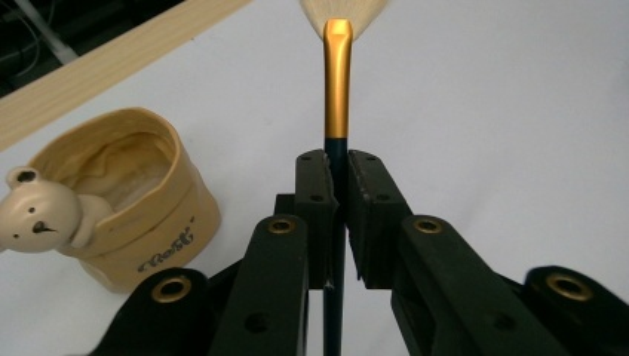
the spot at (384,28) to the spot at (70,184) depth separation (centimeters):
15.0
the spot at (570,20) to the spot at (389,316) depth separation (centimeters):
14.1
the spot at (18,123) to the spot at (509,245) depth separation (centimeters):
8.6
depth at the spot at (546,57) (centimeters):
29.5
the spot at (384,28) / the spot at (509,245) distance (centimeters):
23.2
